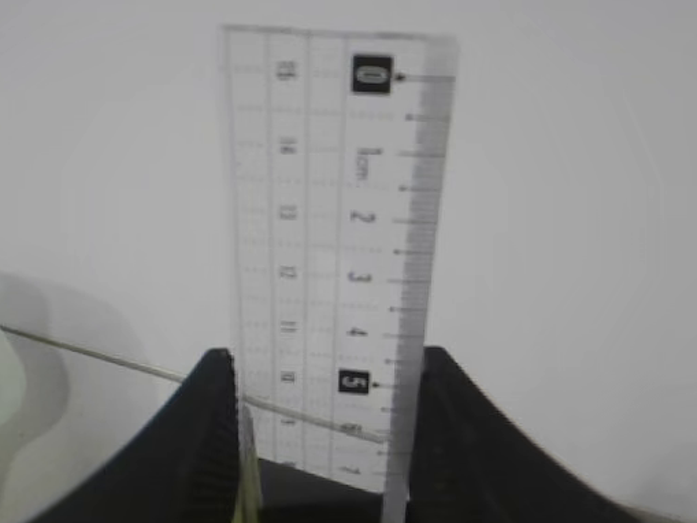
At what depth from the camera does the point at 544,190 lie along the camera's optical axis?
0.419 meters

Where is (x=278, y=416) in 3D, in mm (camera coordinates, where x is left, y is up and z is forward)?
(12, -26, 115)

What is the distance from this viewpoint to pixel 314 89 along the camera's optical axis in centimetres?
8.4

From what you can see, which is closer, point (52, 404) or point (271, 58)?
point (271, 58)

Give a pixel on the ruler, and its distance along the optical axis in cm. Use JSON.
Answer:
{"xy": [338, 240], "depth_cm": 9.5}

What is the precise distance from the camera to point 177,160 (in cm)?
45.2

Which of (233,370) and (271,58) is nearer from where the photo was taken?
(271,58)

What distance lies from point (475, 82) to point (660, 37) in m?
0.175

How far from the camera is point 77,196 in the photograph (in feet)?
1.397

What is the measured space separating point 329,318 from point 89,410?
0.798ft

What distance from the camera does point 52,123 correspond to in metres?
0.490

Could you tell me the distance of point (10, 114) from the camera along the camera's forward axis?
0.502 meters

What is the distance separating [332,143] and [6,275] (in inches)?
13.56

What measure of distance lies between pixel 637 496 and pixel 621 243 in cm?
15.3

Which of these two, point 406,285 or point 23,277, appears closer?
point 406,285

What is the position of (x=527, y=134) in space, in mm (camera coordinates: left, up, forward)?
(-124, 88, 465)

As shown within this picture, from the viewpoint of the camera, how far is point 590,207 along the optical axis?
405 millimetres

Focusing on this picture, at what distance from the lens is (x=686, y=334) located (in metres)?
0.333
